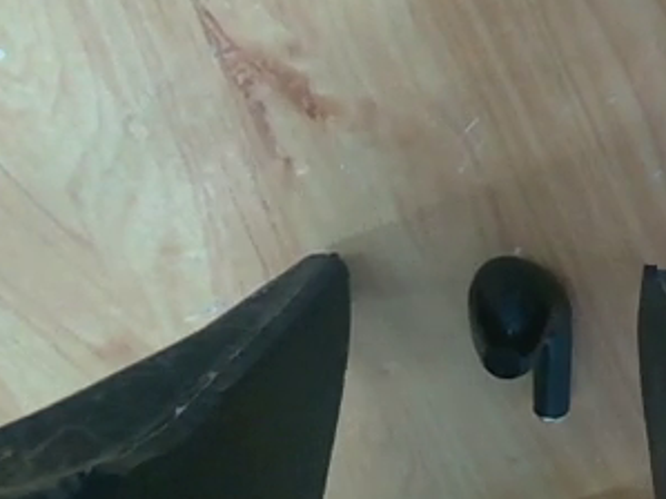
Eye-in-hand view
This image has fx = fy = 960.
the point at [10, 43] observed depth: 146mm
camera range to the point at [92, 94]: 148mm
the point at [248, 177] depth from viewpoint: 150mm
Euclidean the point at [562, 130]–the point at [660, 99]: 15mm
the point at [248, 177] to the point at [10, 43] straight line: 38mm
